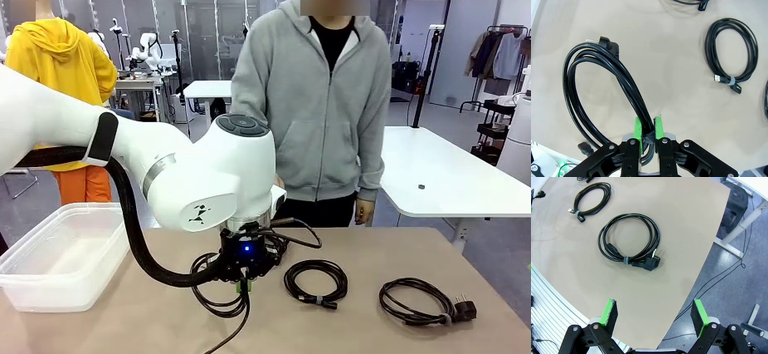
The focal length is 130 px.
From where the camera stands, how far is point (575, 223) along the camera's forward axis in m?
0.396

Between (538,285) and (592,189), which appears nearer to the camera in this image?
(592,189)

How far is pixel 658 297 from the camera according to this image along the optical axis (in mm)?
328

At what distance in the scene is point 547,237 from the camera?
0.409 m

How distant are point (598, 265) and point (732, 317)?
4.241 ft

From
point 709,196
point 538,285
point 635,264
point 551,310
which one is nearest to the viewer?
point 635,264

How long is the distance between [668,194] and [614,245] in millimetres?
227

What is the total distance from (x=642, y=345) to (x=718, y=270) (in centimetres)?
110.1

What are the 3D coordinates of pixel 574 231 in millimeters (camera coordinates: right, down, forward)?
(-259, -128, 391)

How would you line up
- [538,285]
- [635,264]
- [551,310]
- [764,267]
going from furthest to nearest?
[764,267]
[538,285]
[551,310]
[635,264]

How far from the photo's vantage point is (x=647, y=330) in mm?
318

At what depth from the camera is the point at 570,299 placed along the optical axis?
0.357m

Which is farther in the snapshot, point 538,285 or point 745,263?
point 745,263

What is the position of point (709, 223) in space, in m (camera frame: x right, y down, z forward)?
(0.166, -0.128, 0.341)

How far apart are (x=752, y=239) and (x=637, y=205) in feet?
4.613

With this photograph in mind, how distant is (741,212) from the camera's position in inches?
33.62

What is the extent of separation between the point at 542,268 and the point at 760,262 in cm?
176.1

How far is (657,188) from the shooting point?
14.86 inches

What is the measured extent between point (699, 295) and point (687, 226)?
0.962 m

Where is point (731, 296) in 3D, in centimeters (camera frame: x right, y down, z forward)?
(78.3, 27.0, 111.5)

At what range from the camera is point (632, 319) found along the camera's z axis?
1.073 ft

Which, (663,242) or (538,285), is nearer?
(663,242)

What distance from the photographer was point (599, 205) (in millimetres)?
378
